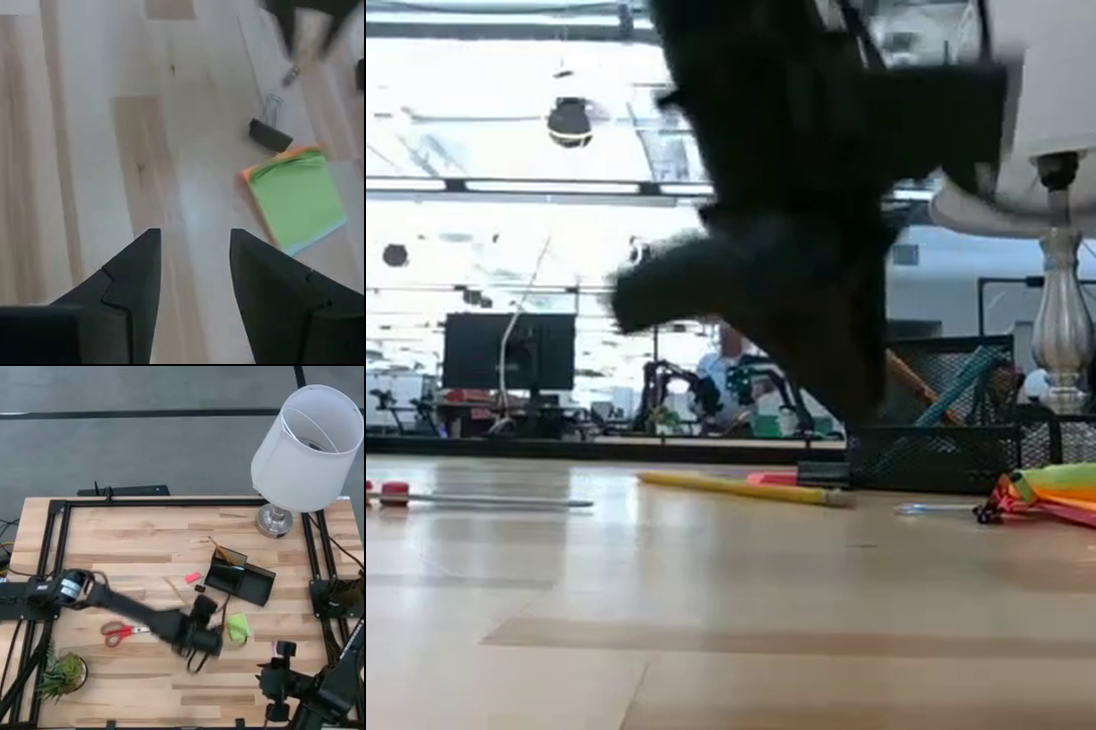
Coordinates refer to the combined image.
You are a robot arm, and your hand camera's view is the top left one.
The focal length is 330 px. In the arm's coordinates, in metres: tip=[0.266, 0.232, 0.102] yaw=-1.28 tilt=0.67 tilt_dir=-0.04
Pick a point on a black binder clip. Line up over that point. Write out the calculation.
Black binder clip: at (270, 126)
Spot straight below the gripper: (135, 254)
Gap right in the picture: about 0.106 m
Gap up in the picture: about 0.104 m
Picture right, in the arm's axes = (cos(yaw), sin(yaw)) = (cos(-1.28), sin(-1.28)) = (0.287, -0.958)
Picture up, in the arm's axes = (-sin(yaw), cos(yaw)) = (0.958, 0.287)
Move = gap right * picture right + gap up * picture up = 0.106 * (0.287, -0.958) + 0.104 * (0.958, 0.287) = (0.130, -0.072) m
New position = tip + move = (0.266, 0.232) + (0.130, -0.072) = (0.396, 0.160) m
Distance to move = sqrt(0.130^2 + (-0.072)^2) = 0.149 m
Already lined up (within 0.02 m)? 0.149 >= 0.02, so no
